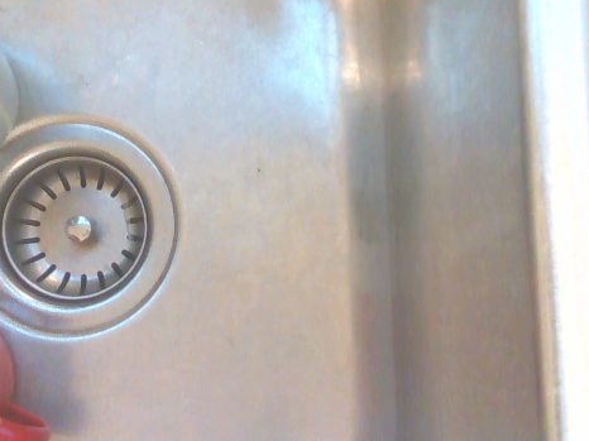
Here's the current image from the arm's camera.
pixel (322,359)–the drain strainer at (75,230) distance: 15.1 cm.
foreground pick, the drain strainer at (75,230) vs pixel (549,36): Pixel (549,36).
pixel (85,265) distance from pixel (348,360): 15.0 cm.
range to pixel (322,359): 40.2 cm.
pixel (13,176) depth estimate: 40.8 cm.
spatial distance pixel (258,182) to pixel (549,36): 21.7 cm.
